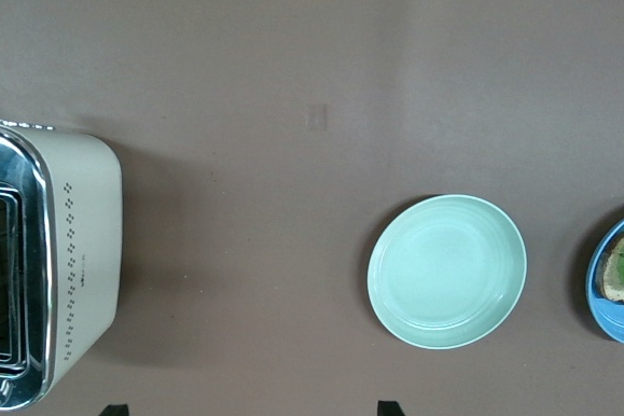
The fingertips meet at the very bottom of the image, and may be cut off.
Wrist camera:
Need to align with the toaster: what's my horizontal and vertical correction? (Unit: centimeters) Round it. Reply in plain English. Answer: Just 18 cm left and 10 cm up.
Could you work out how far sideways the hand needs to shift to line up with the smooth green plate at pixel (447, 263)? (Unit: centimeters) Round it. Reply in plain English. Answer: About 22 cm right, I think.
The smooth green plate - up or down from the tool axis in the wrist image? Reply in plain English. Answer: Up.
What's the approach distance from the fingertips to the smooth green plate? (Unit: centimeters) Round it. Reply in plain English. Answer: 36 cm from the fingertips.
